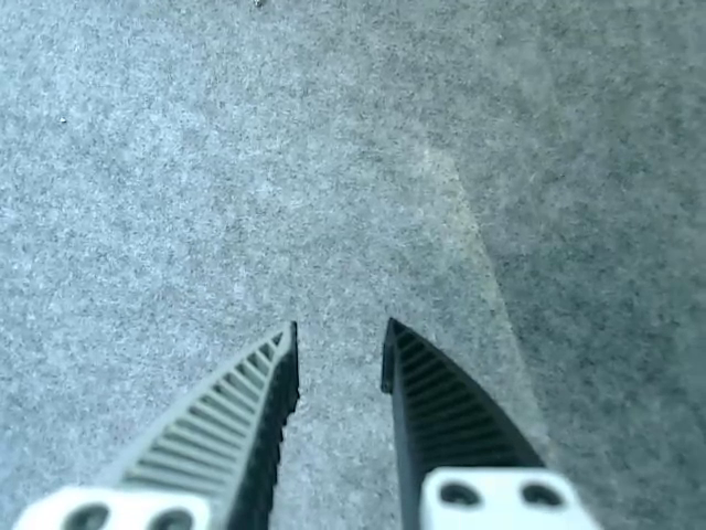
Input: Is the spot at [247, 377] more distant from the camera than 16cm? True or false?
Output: false
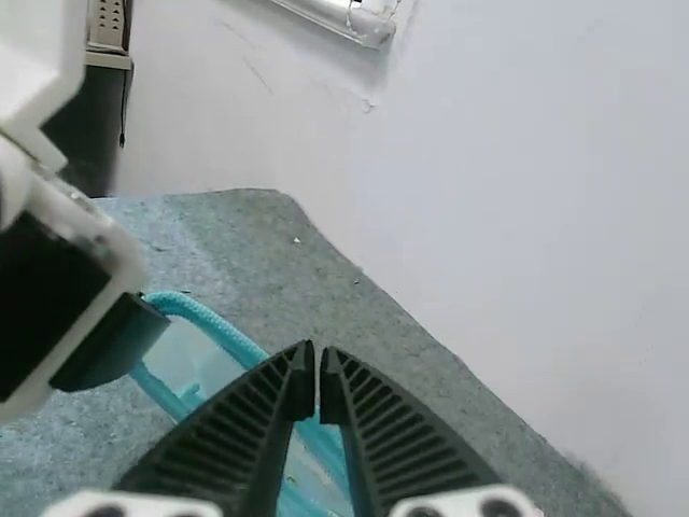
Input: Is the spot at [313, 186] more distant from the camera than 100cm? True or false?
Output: false
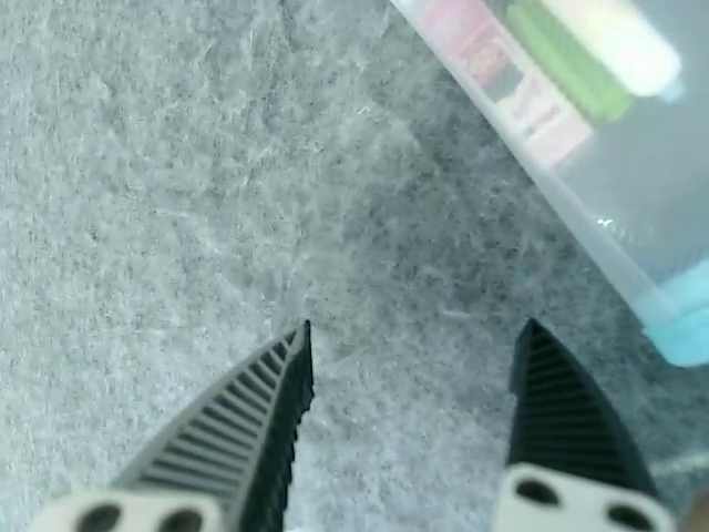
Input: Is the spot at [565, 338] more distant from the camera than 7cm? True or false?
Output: true
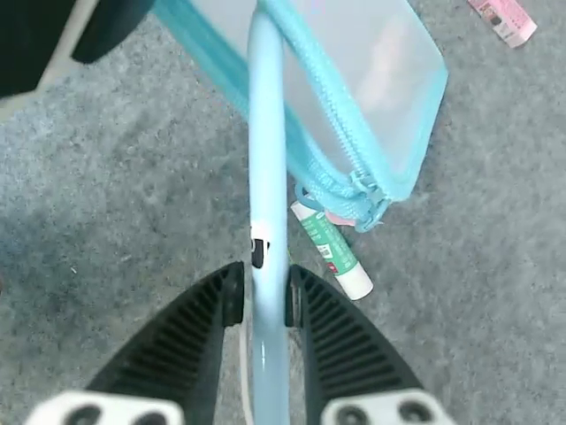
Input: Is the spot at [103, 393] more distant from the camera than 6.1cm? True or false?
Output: true
